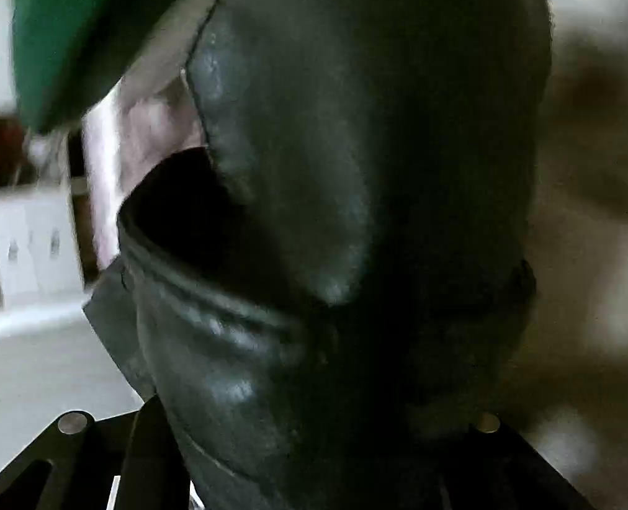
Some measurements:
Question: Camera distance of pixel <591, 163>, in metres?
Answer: about 0.083 m

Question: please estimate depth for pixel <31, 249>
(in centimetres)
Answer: about 119.9 cm

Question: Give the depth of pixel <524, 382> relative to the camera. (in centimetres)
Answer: about 10.7 cm

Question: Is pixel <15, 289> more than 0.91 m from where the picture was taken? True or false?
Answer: true

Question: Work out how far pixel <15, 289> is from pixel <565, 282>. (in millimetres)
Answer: about 1649 mm

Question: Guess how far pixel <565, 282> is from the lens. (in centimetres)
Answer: about 9.4 cm

